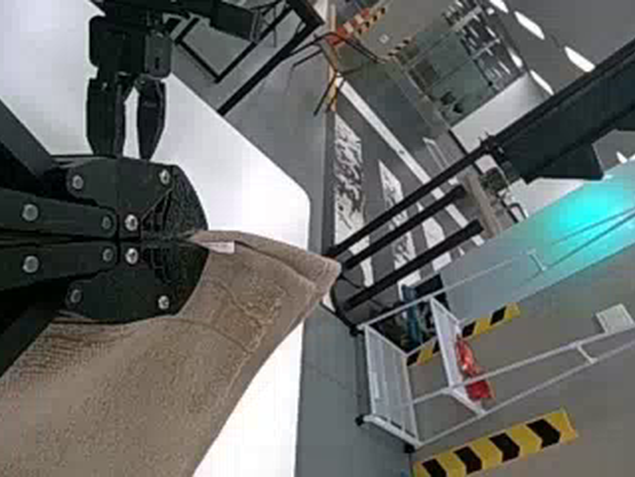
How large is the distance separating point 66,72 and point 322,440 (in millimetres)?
1610

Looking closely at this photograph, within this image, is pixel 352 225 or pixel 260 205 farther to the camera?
pixel 352 225

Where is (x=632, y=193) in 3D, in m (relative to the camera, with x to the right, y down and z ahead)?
(1.724, -0.245, 2.214)

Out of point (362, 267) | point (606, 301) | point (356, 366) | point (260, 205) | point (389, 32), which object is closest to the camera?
point (260, 205)

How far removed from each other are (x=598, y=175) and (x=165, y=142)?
1966 mm

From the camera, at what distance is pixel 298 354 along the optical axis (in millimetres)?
636

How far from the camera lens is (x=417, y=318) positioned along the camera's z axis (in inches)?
107.24

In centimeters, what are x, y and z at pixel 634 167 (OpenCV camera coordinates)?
(181.4, -40.4, 231.2)

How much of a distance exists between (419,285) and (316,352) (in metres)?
1.110

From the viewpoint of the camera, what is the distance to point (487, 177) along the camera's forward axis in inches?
426.34

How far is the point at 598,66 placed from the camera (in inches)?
70.27

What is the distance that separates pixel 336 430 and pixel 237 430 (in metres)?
1.527

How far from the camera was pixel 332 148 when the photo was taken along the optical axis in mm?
3838

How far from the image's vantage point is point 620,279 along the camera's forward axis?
191.7cm

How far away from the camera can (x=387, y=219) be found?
2.254 m

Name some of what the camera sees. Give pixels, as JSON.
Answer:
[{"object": "pale tag", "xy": [219, 245]}]

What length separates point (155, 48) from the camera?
45.4 cm

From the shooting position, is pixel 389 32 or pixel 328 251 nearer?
pixel 328 251
